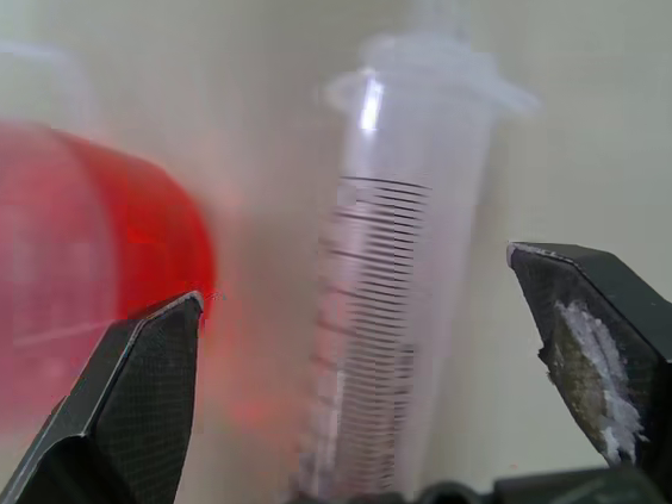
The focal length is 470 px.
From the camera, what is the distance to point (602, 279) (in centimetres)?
7.4

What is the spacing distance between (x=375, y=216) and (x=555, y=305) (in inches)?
1.59

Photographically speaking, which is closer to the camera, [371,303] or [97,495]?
[97,495]

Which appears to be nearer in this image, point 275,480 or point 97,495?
point 97,495

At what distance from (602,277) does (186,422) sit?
7.6cm

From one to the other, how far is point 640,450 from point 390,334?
0.050 meters

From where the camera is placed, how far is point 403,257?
0.105 metres

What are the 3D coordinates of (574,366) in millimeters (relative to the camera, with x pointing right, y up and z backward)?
(39, -19, -79)

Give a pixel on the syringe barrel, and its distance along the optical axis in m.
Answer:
[396,298], 0.105 m

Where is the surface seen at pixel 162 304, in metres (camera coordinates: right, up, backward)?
(-0.034, -0.010, -0.090)

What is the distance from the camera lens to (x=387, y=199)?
0.105 m

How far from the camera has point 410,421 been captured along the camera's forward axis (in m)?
0.109

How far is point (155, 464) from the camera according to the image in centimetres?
7.1

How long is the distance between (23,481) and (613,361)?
0.261 ft

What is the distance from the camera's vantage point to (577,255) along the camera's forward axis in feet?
0.268

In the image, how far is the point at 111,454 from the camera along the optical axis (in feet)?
0.200

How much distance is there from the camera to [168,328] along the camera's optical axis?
0.086 metres
